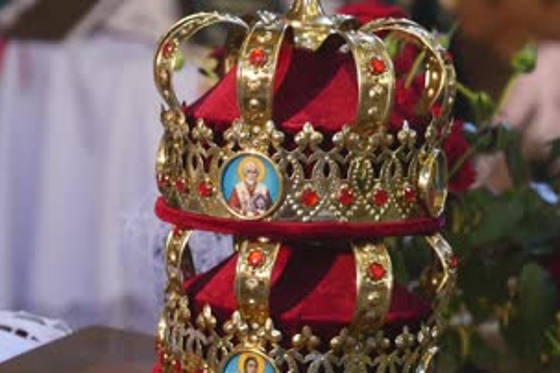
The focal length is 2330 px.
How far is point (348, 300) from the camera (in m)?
1.669
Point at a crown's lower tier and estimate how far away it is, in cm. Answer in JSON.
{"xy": [304, 333], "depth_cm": 166.4}
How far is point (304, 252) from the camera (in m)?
1.691
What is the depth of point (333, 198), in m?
1.658
